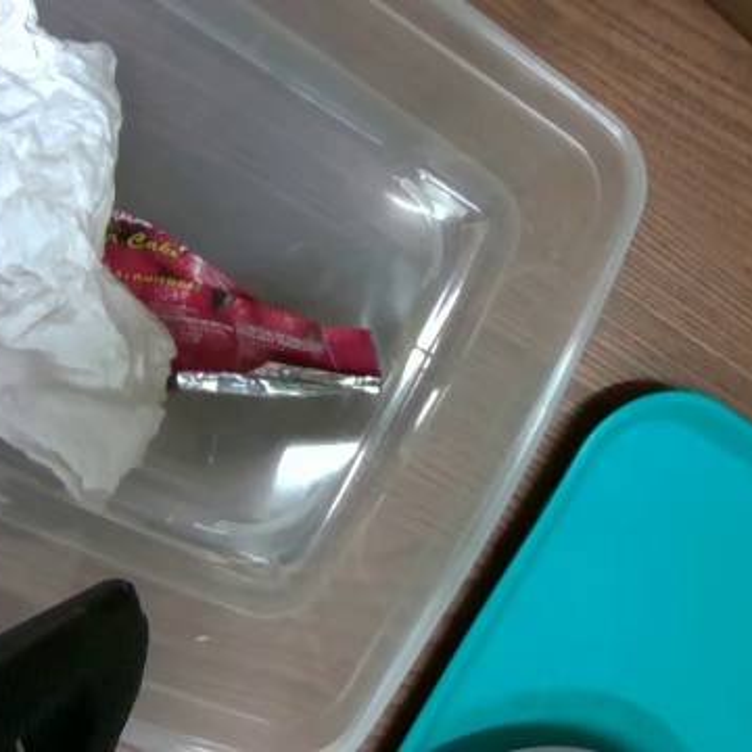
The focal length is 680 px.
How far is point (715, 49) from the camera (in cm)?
29.1
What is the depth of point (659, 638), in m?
0.317
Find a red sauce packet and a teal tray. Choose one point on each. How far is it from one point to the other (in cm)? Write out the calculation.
Red sauce packet: at (253, 351), depth ≈ 21.9 cm
Teal tray: at (625, 650), depth ≈ 31.3 cm
Gap across the image ≈ 19.5 cm
Depth gap = 31.3 - 21.9 = 9.4 cm
Straight-line distance = √(gap across the image² + depth gap²) = √(19.5² + 9.4²) = 21.6 cm
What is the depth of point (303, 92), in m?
0.246
